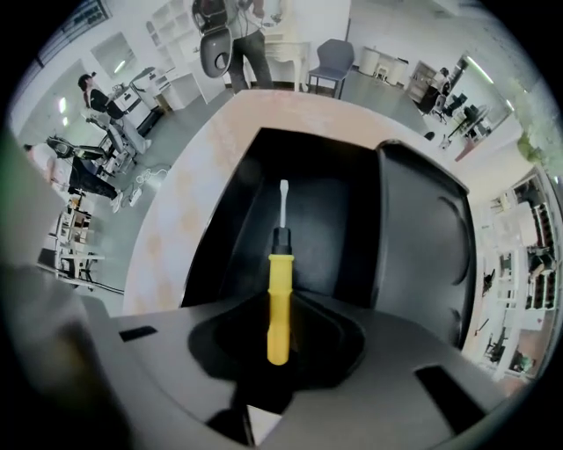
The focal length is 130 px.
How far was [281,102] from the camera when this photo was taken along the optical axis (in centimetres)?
23.6

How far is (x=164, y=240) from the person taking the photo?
0.164 metres

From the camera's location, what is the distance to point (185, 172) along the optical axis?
0.648 ft

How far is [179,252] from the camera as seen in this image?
6.10 inches

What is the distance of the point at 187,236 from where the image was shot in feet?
0.530

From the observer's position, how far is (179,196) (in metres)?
0.185

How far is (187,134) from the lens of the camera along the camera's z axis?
1465 millimetres

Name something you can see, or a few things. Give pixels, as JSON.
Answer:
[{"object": "screwdriver", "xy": [279, 291]}, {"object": "raised lid", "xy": [426, 246]}, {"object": "open black box", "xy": [352, 220]}]

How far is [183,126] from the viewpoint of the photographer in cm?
148.9
